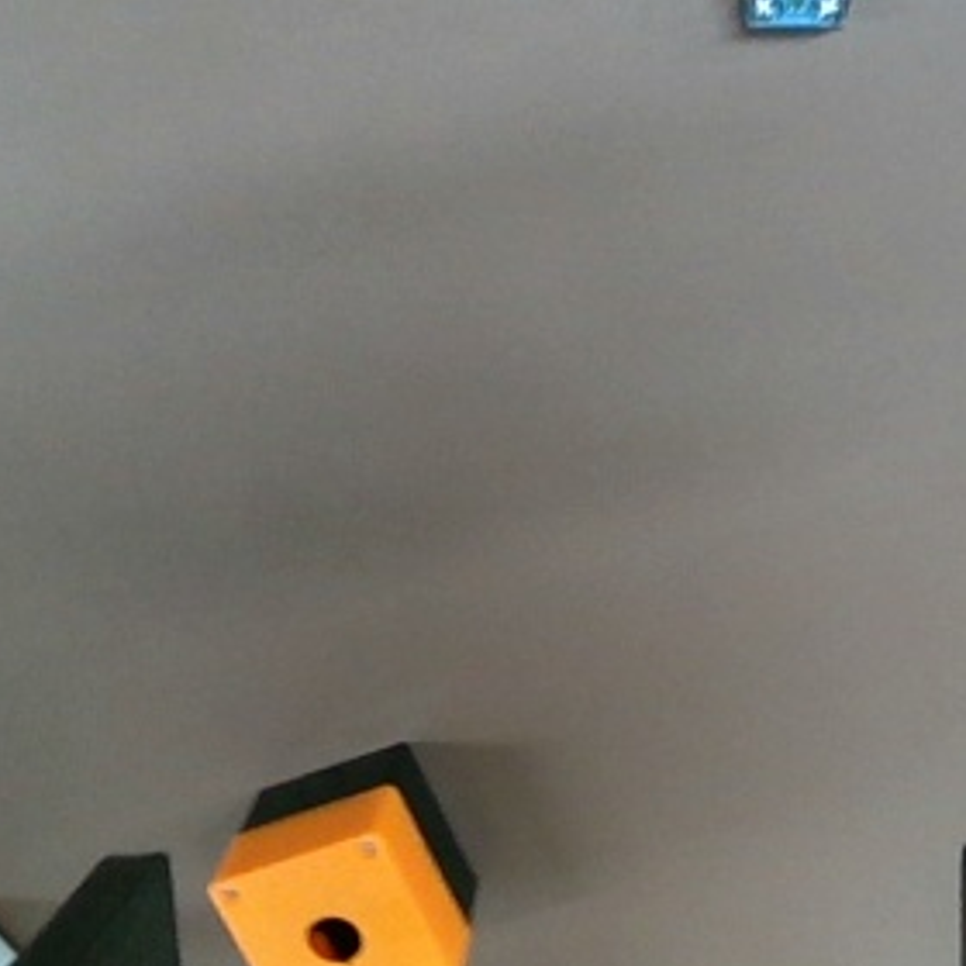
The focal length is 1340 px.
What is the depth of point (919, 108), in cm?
47.3
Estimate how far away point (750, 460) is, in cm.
51.2
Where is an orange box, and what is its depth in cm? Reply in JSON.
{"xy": [346, 881], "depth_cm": 49.7}
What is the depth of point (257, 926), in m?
0.50
